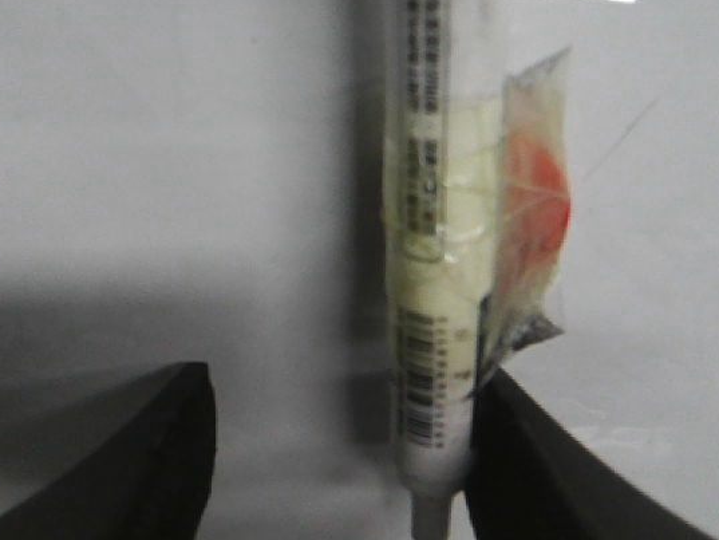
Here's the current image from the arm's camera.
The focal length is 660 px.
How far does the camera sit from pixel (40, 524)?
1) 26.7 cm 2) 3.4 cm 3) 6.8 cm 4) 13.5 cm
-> 3) 6.8 cm
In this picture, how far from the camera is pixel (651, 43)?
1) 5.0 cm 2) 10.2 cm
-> 2) 10.2 cm
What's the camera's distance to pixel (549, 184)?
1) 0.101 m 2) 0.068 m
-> 1) 0.101 m
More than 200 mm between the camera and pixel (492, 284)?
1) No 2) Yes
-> 1) No
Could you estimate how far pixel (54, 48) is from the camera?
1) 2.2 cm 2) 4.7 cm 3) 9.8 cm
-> 3) 9.8 cm
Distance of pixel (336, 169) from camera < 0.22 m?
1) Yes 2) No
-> 1) Yes
